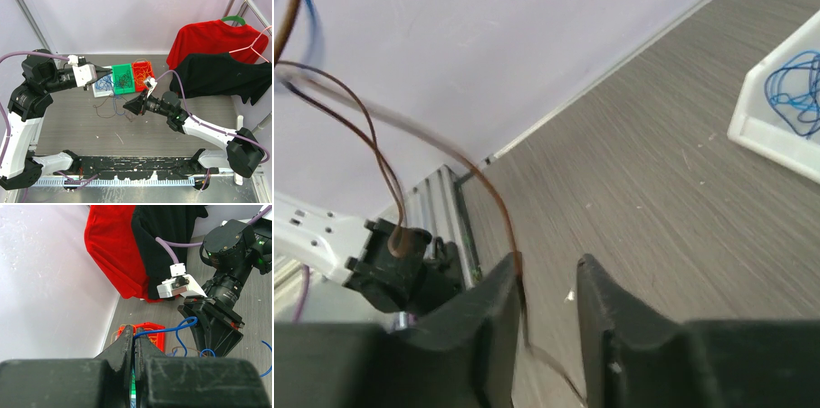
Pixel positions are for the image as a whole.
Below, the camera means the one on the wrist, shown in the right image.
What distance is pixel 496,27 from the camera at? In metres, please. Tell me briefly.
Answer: Along the camera's viewing axis, pixel 496,27 is 0.635 metres out.
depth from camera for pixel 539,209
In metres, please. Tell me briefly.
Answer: The distance between the lens and pixel 539,209 is 0.539 metres.
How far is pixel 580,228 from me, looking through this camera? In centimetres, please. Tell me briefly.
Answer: The distance between the lens and pixel 580,228 is 47.8 centimetres.
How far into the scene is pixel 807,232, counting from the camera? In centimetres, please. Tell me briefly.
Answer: The z-distance from the camera to pixel 807,232 is 33.3 centimetres.
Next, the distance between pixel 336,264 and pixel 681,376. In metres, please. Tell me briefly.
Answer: Pixel 336,264 and pixel 681,376 sit about 0.419 metres from each other.
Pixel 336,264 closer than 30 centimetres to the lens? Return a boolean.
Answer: false
